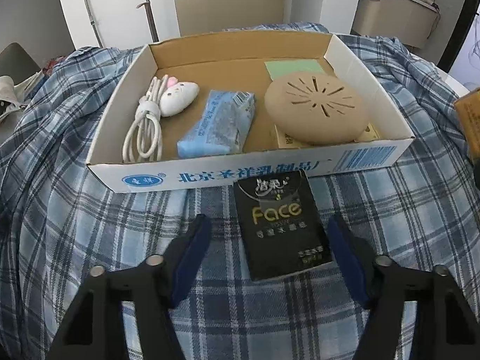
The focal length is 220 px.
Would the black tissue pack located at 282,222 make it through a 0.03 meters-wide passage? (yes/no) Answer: no
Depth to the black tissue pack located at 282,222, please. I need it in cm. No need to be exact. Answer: about 12 centimeters
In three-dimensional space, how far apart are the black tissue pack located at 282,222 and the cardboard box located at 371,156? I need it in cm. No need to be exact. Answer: about 8 centimeters
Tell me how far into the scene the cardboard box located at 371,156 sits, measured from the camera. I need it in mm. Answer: about 148 millimeters
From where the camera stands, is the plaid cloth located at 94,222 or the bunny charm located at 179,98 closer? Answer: the plaid cloth
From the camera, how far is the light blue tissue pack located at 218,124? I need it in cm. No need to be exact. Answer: about 14 centimeters
